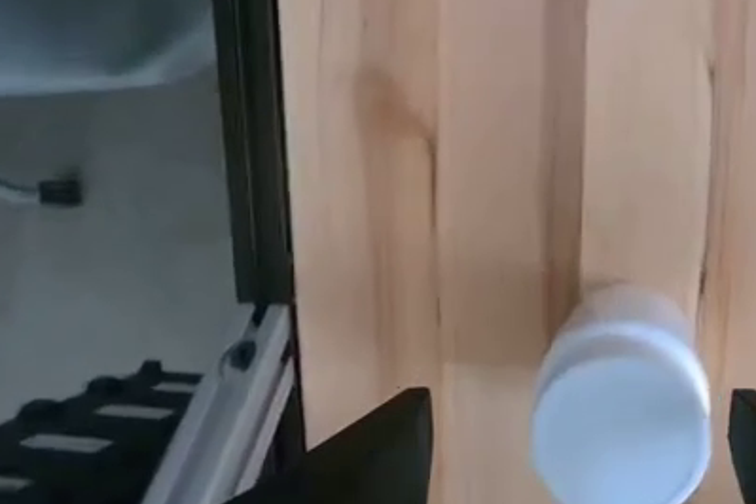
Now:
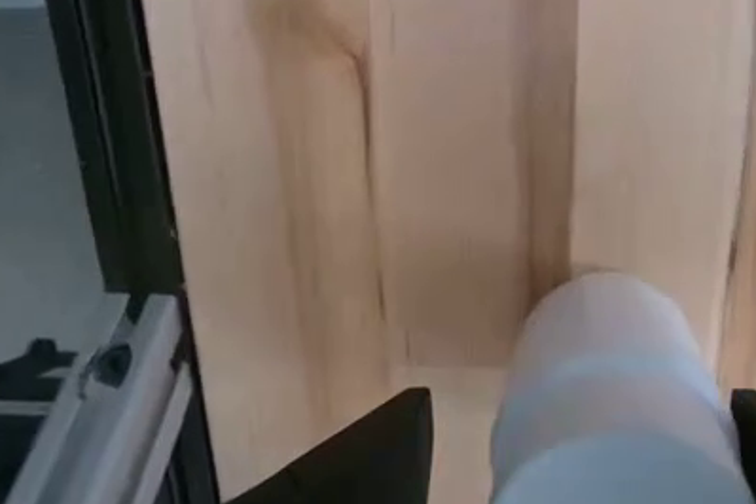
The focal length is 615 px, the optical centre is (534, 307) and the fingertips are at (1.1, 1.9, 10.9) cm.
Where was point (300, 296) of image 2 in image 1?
[378, 307]
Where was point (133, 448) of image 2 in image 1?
[251, 423]
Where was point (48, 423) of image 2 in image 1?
[193, 401]
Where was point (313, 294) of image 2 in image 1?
[388, 305]
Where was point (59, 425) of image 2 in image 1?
[202, 402]
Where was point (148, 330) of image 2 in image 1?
[269, 330]
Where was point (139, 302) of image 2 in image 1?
[261, 311]
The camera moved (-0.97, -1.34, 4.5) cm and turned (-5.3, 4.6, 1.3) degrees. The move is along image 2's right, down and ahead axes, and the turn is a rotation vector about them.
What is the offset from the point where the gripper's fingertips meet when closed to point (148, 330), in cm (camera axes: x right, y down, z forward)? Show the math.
Same point in image 1: (269, 330)
Lens distortion: small
With the camera's turn undone = (269, 330) rotated by (5.3, -4.6, -1.3) degrees = (208, 280)
Disparity in x = 208 − 148 = 60 px
Pixels from centre = 208 − 534 = -326 px
Depth = (focal length × move right − pixels from centre × move ahead) / disparity = (615 × (-0.97) − (-326) × 4.5) / 60 = (-596.55 − (-1467)) / 60 = 870.45 / 60 = 14.5 cm
Right of the camera = (x − centre x) × depth / focal length = (148 − 534) × 14.5 / 615 = -9.1 cm
Down from the camera = (y − centre y) × depth / focal length = (330 − 307) × 14.5 / 615 = 0.5 cm
Offset = (right, down, depth) − fingertips = (-9.1, 0.5, 14.5) − (1.1, 1.9, 10.9) = (-10.2, -1.4, 3.6) cm
Is that point where the fingertips would close? no
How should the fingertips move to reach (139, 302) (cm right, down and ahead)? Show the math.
Same point in image 1: (261, 311)
Lens distortion: small
With the camera's turn undone = (261, 311) rotated by (5.3, -4.6, -1.3) degrees = (198, 260)
Disparity in x = 198 − 139 = 59 px
Pixels from centre = 198 − 534 = -336 px
Depth = (focal length × move right − pixels from centre × move ahead) / disparity = (615 × (-0.97) − (-336) × 4.5) / 59 = (-596.55 − (-1512)) / 59 = 915.45 / 59 = 15.5 cm
Right of the camera = (x − centre x) × depth / focal length = (139 − 534) × 15.5 / 615 = -10.0 cm
Down from the camera = (y − centre y) × depth / focal length = (302 − 307) × 15.5 / 615 = -0.1 cm
Offset = (right, down, depth) − fingertips = (-10.0, -0.1, 15.5) − (1.1, 1.9, 10.9) = (-11.1, -2.0, 4.6) cm
Is that point where the fingertips would close? no
